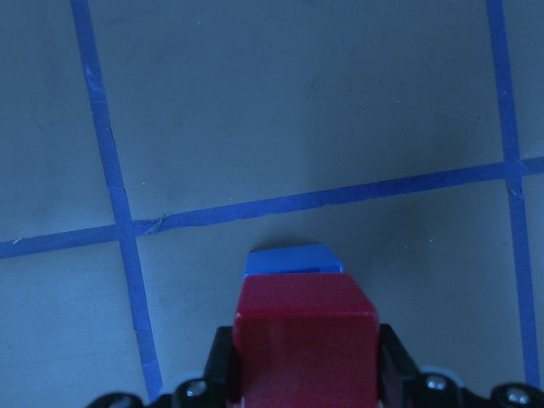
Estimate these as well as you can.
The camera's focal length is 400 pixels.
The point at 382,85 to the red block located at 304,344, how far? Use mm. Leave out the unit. 162
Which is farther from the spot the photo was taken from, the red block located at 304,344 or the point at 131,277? point at 131,277
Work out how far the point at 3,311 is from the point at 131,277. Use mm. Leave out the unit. 81
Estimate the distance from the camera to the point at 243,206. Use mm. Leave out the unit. 236
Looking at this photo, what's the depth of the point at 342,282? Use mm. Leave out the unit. 164
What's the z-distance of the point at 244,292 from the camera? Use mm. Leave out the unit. 154
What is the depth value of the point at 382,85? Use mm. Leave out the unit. 232
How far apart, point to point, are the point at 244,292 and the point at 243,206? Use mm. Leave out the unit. 89
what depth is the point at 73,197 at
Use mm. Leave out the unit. 233
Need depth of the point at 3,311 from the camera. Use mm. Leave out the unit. 239
